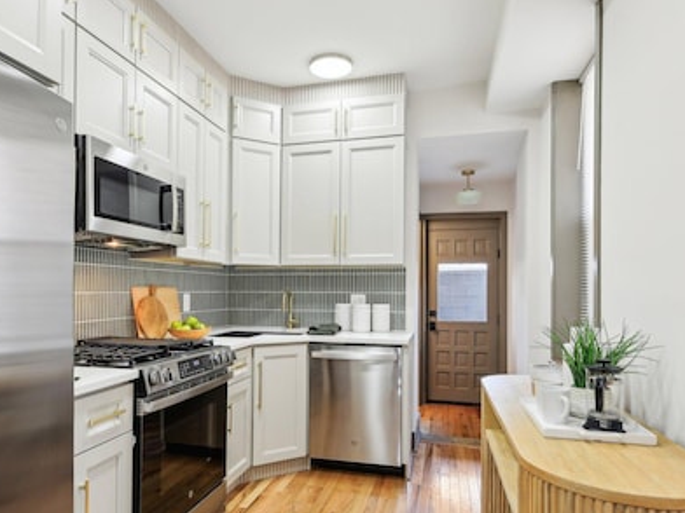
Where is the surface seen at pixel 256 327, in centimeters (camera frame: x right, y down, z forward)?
(-71, 58, 377)

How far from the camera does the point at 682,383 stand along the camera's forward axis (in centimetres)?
138

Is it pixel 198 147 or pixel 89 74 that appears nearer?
pixel 89 74

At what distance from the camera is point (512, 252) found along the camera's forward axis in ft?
17.1

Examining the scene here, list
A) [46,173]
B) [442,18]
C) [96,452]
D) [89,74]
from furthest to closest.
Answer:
[442,18]
[89,74]
[96,452]
[46,173]

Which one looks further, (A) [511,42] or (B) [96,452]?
(A) [511,42]

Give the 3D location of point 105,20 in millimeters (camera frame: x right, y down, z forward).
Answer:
(-1077, -1064, 2138)

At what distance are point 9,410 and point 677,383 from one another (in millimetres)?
1808

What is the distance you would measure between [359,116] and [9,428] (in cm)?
299

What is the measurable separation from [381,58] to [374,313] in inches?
69.3

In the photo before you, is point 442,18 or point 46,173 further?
point 442,18

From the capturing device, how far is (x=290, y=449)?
9.88 feet

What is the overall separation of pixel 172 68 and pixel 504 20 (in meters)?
1.83

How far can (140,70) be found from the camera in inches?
93.6

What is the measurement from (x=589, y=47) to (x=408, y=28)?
3.23 ft

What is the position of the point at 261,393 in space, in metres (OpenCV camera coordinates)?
(-0.52, 0.87, 2.90)

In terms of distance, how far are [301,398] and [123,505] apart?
1.53 m

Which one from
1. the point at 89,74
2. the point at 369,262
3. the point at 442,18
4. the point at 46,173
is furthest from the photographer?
the point at 369,262

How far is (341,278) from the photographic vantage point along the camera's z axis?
3.73 m

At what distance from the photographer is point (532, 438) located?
1.35 meters

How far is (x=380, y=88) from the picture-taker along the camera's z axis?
354 centimetres

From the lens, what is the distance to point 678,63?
150cm

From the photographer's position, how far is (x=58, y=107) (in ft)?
4.29
